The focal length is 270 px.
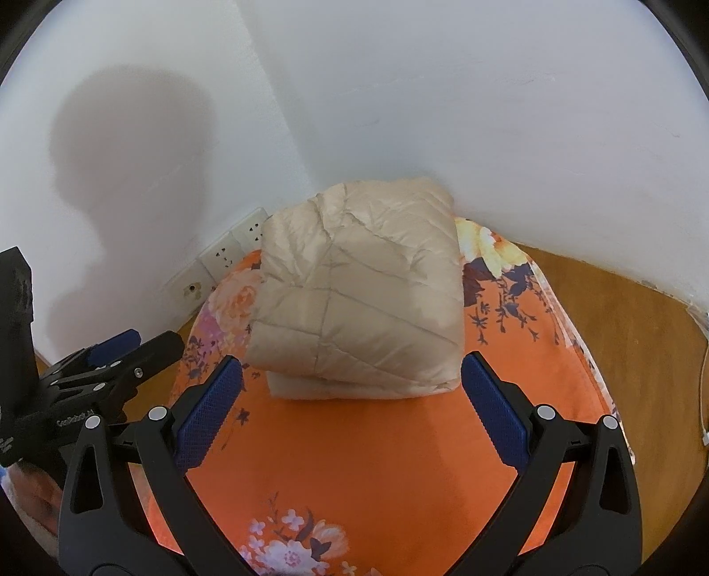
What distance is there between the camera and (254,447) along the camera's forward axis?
219 mm

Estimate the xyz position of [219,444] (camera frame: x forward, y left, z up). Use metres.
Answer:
(0.225, 0.140, -0.165)

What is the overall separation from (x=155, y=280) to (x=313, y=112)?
42.6cm

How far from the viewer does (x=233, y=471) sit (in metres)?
0.202

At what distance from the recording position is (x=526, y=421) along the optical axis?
6.2cm

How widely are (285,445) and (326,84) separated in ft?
1.723

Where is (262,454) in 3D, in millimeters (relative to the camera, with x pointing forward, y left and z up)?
(212, 85, -159)

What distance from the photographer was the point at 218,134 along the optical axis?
0.392 m

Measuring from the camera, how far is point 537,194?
0.961ft

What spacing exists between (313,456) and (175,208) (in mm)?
430

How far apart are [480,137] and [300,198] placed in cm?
38.5

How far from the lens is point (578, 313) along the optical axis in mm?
257

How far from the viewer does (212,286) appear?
0.471 meters

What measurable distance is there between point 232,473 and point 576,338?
1.171 ft

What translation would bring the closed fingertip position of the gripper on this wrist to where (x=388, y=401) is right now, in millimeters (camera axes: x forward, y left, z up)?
(92, -29, -64)

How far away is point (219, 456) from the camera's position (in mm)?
215

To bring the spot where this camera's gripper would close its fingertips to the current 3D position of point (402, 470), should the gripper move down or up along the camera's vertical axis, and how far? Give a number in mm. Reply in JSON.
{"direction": "down", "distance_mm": 107}

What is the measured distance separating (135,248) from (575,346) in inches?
24.03

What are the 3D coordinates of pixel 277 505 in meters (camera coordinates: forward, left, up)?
(0.172, 0.065, -0.189)

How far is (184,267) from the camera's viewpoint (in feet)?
1.397

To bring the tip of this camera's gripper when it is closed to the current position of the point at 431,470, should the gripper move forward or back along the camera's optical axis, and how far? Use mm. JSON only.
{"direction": "forward", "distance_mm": 39}

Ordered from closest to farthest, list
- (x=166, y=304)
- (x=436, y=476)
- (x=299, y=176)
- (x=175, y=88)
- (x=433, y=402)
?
(x=436, y=476) < (x=433, y=402) < (x=175, y=88) < (x=166, y=304) < (x=299, y=176)

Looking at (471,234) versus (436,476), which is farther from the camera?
(471,234)

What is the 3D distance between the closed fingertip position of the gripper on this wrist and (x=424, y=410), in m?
0.117

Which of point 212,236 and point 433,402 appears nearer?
point 433,402

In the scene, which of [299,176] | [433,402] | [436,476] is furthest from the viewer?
[299,176]

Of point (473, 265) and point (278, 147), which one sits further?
point (278, 147)
